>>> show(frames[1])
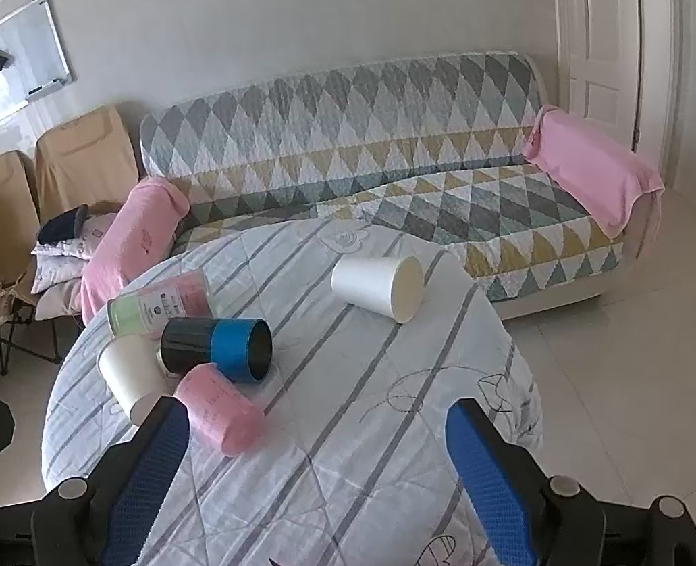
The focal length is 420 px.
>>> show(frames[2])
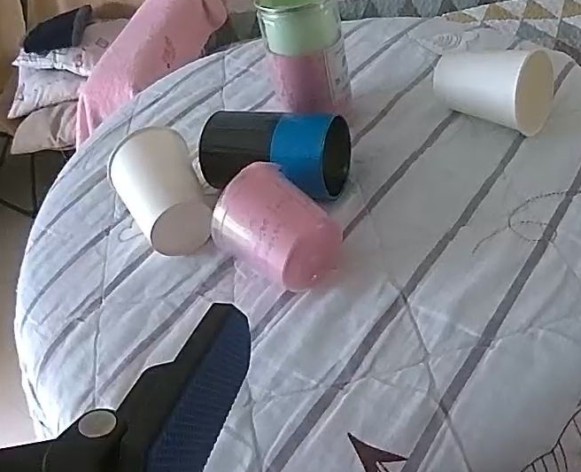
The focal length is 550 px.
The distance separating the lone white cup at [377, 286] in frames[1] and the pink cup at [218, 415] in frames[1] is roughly 20 cm.
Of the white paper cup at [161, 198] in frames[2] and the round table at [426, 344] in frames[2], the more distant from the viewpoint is the white paper cup.
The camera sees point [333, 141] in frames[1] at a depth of 142 cm.
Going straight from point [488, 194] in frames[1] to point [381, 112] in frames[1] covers 47 cm.
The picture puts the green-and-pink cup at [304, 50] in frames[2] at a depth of 41 cm.
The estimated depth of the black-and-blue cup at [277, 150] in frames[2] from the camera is 39 cm.
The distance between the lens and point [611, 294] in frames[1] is 136 cm.
